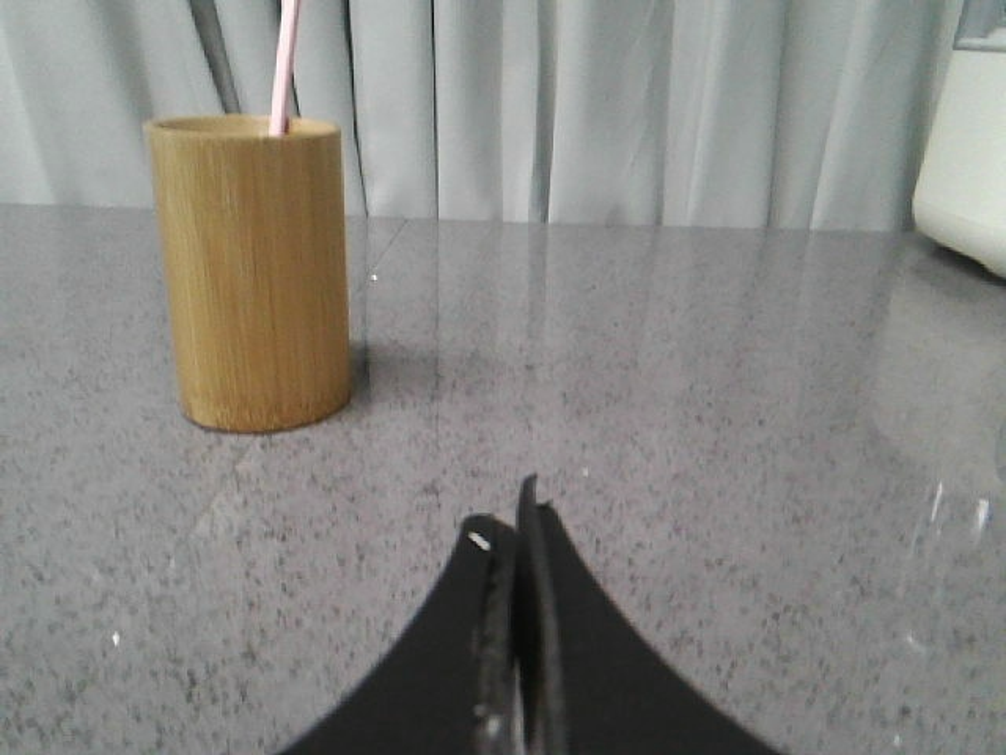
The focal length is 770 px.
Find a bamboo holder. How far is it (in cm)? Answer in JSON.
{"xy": [257, 271], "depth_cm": 32.5}
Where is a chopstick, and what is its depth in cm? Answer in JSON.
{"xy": [283, 66], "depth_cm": 35.6}
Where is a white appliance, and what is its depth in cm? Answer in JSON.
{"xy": [967, 150], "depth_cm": 59.3}
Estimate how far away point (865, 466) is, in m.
0.339
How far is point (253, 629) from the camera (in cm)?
24.0
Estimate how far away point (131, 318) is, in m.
0.492
